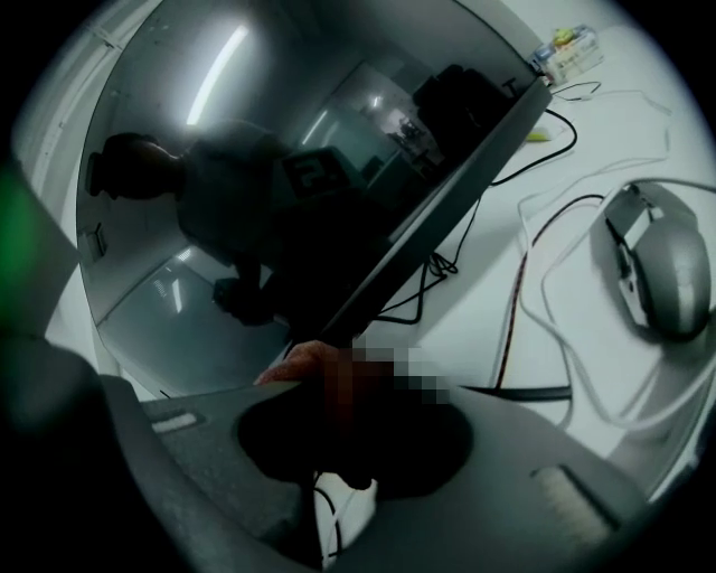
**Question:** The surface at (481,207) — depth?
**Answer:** 227 mm

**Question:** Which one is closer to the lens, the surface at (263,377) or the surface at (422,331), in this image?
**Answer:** the surface at (263,377)

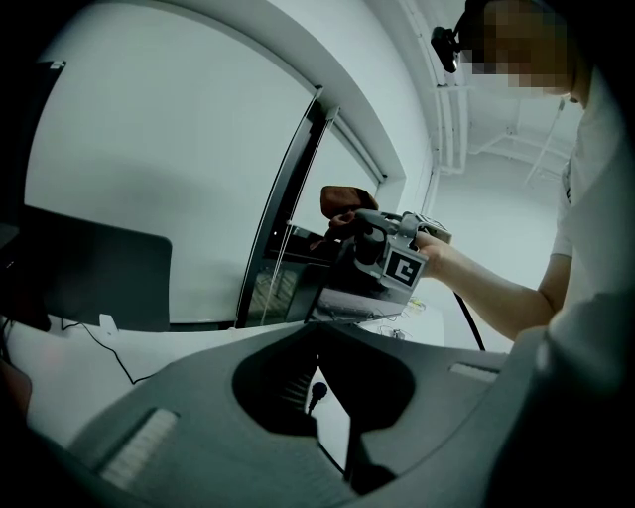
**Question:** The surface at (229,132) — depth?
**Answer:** 363 mm

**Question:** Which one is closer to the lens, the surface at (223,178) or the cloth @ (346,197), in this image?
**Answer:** the cloth @ (346,197)

